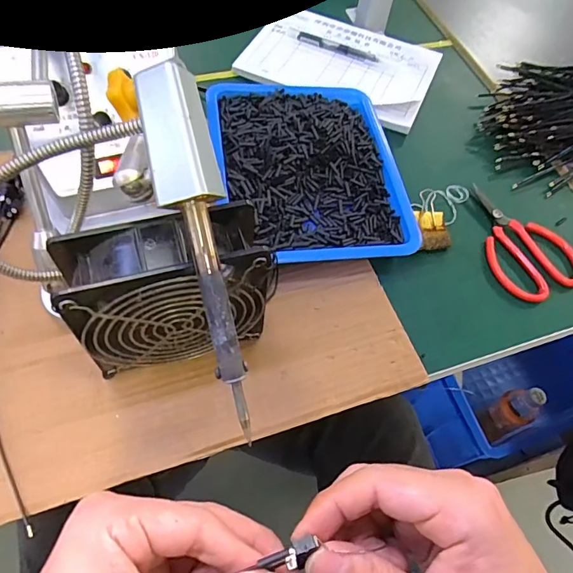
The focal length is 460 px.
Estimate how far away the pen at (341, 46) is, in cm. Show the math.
Edge pixels: (297, 35), (378, 60)
Actual size parallel to the image plane ≈ 10.2 cm
Size in pixels = √((378 − 297)² + (60 − 35)²) = 85 px
Depth = focal length × actual size ÷ size in pixels = 460 × 10.2 ÷ 85 = 55.2 cm
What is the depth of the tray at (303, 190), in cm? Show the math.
Edge pixels: (206, 90), (419, 249)
Actual size parallel to the image plane ≈ 25.6 cm
Size in pixels = √((419 − 206)² + (249 − 90)²) = 266 px
Depth = focal length × actual size ÷ size in pixels = 460 × 25.6 ÷ 266 = 44.3 cm
